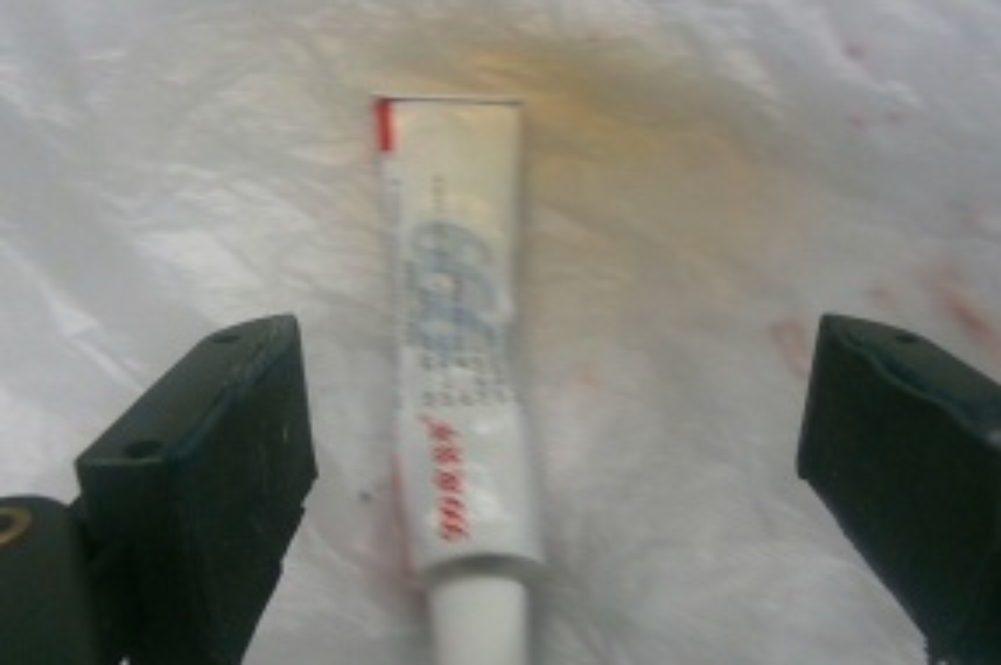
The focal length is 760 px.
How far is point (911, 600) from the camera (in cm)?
8.8
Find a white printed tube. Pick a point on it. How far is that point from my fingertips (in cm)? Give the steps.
Where the fingertips would meet: pixel (552, 384), depth ≈ 10.8 cm
White printed tube: pixel (449, 138), depth ≈ 16.6 cm
Ahead = object depth - fingertip depth = 16.6 - 10.8 = 5.8 cm
Right of the fingertips ≈ -2.0 cm
Down from the fingertips ≈ -5.6 cm
Straight-line distance = √(ahead² + right² + down²) = √(5.8² + (-2.0)² + (-5.6)²) = 8.3 cm
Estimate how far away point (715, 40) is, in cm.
20.0
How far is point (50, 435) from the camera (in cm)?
13.1
